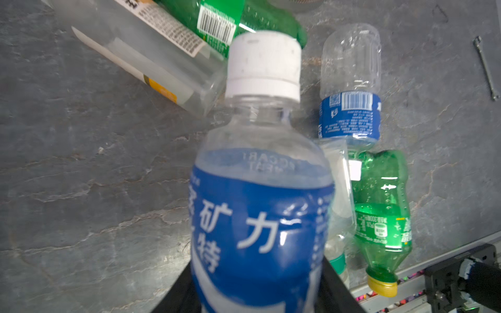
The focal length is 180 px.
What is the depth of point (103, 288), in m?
0.160
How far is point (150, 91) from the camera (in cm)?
17.9
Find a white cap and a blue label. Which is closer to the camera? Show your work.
White cap: at (265, 52), depth ≈ 6.9 cm
Blue label: at (350, 110), depth ≈ 18.5 cm
Depths: 6.9 < 18.5
Answer: white cap
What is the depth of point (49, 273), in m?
0.150
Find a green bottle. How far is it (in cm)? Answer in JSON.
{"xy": [383, 236], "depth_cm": 19.5}
